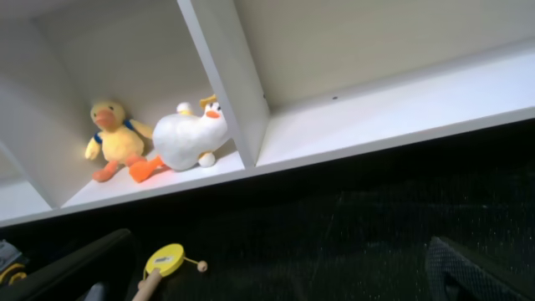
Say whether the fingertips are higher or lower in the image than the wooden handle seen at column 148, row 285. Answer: higher
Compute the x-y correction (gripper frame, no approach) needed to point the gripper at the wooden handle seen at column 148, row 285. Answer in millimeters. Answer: left by 138 mm; down by 209 mm
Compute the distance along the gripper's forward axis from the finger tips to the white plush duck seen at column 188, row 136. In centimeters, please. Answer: approx. 23.6 cm
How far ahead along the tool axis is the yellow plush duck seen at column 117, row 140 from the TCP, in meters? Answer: approx. 0.324 m
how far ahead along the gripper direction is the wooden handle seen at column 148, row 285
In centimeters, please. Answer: approx. 12.8 cm
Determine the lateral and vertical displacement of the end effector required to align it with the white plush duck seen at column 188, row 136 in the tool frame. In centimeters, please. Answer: left by 10.2 cm; down by 7.1 cm
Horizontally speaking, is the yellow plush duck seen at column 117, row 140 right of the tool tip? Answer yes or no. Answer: no
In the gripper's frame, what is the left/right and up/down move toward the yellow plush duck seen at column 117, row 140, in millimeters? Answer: left by 249 mm; down by 119 mm
